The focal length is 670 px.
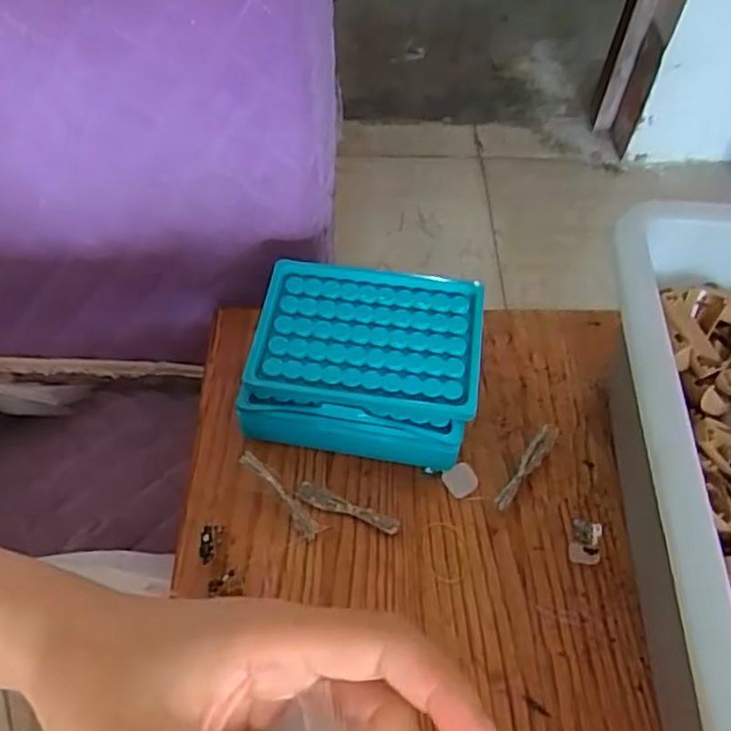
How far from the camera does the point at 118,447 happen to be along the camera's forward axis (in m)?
0.52

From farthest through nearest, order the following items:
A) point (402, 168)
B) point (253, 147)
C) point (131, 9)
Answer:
point (402, 168) > point (253, 147) > point (131, 9)

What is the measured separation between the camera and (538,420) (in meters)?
0.45

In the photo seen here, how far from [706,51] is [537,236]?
19.69 inches

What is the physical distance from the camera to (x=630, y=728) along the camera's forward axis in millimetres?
337

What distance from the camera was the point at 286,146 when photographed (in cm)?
43.2

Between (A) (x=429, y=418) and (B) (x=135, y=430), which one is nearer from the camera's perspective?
(A) (x=429, y=418)

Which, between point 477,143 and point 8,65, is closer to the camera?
point 8,65

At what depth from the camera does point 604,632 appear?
36.5cm

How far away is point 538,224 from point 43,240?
1153 mm

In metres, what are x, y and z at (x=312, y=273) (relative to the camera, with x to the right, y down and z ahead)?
(-0.034, -0.059, 0.433)

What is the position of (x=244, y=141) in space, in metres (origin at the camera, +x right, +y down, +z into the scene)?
(-0.075, -0.140, 0.420)

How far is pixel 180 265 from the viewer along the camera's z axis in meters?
0.47

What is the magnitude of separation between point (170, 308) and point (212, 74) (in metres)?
0.18

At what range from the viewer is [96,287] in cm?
48.5

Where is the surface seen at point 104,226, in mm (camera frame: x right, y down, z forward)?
(-174, -93, 452)

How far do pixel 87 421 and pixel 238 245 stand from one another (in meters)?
0.19

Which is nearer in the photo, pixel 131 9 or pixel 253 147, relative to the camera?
pixel 131 9

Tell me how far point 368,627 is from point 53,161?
14.52 inches

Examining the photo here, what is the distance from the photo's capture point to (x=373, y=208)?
1.42 meters

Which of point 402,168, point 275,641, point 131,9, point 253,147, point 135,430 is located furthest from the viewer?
point 402,168

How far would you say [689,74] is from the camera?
144.4cm

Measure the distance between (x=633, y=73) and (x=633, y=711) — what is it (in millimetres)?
1570
